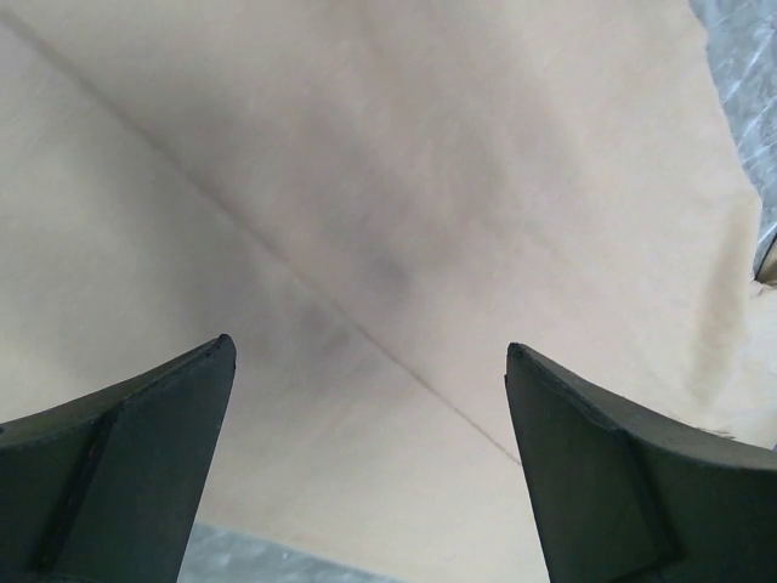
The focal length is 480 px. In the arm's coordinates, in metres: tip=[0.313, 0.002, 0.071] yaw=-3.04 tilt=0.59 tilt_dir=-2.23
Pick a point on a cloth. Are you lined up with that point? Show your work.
Cloth: at (379, 191)
Where the gripper would land: (312, 276)
Gap right in the picture ≈ 0.030 m
Gap up in the picture ≈ 0.034 m
Picture right, in the arm's axes = (cos(yaw), sin(yaw)) = (cos(-3.04), sin(-3.04)) = (-0.995, -0.101)
Picture up, in the arm's axes = (-sin(yaw), cos(yaw)) = (0.101, -0.995)
Move = gap right * picture right + gap up * picture up = 0.030 * (-0.995, -0.101) + 0.034 * (0.101, -0.995) = (-0.026, -0.037) m
Goal = tip + move = (0.313, 0.002) + (-0.026, -0.037) = (0.287, -0.035) m
Distance to move = sqrt((-0.026)^2 + (-0.037)^2) = 0.045 m
Lined up (within 0.02 m)? 0.045 >= 0.02, so no
